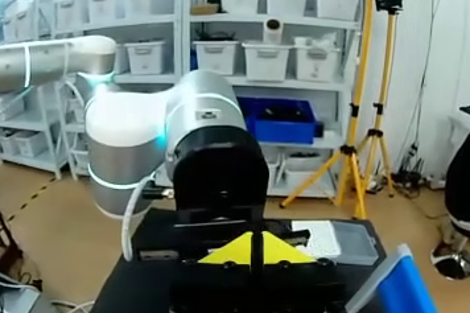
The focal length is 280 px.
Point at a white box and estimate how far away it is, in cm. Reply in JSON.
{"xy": [217, 56], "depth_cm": 177.0}
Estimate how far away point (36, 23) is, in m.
1.64
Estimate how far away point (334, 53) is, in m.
1.67
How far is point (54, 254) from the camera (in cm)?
136.0
